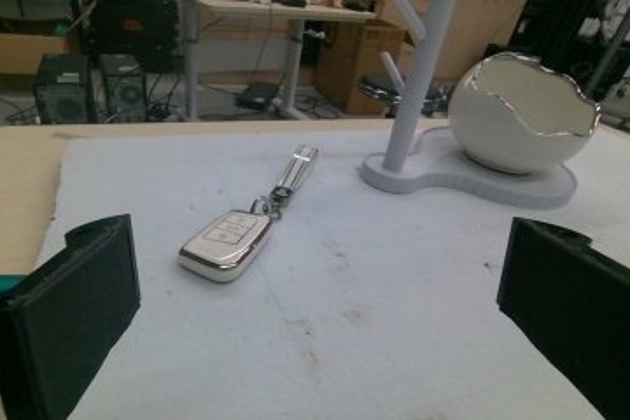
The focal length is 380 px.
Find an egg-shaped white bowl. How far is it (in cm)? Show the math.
Position in the image: (513, 116)
Endpoints: (456, 84), (580, 150)
Size in pixels = sqrt((580 - 456)**2 + (150 - 84)**2) = 140 px
True size ~ 13.0 cm
Depth = focal length * true size / size in pixels = 380 * 13.0 / 140 = 35.3 cm
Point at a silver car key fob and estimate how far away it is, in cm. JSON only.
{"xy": [219, 252], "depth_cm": 24.3}
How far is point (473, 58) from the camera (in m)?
3.095
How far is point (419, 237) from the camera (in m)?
0.307
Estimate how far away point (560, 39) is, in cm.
293.6
